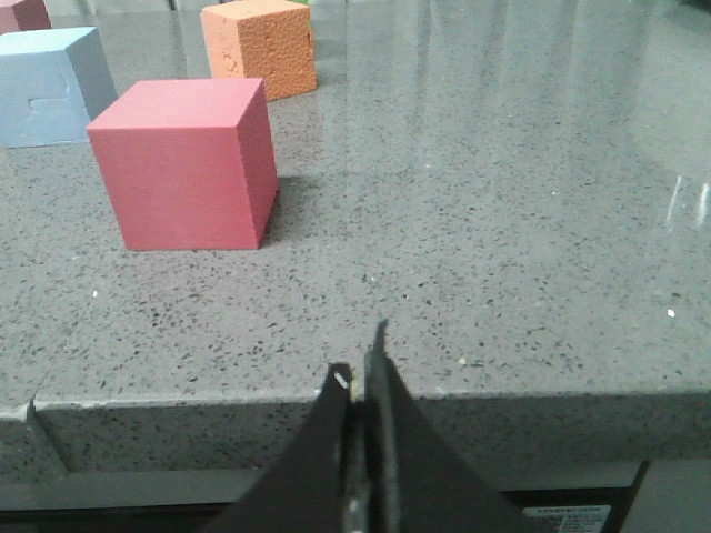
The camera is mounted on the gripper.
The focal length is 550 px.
After exchanging the positions of the notched blue block seen at (56,77) and the pink cube seen at (183,150), would the camera see the pink cube seen at (183,150) as the nearer of the two?
no
With x counting up from the image's left edge, would assigning the pink cube seen at (183,150)'s x to the notched blue block seen at (56,77) by mistake give an x that is too small or too large?
too large
If a pan meant to centre the pink cube seen at (183,150) went the right way but far too far, which edge of the view would the pink cube seen at (183,150) drift toward, left or right?
right
If an ultrasonic sensor beside the lens pinged both, which echo would return last: the notched blue block seen at (56,77) or the pink cube seen at (183,150)?
the notched blue block
If the left half of the photo were blacked out, could you still see the notched blue block seen at (56,77)?
no
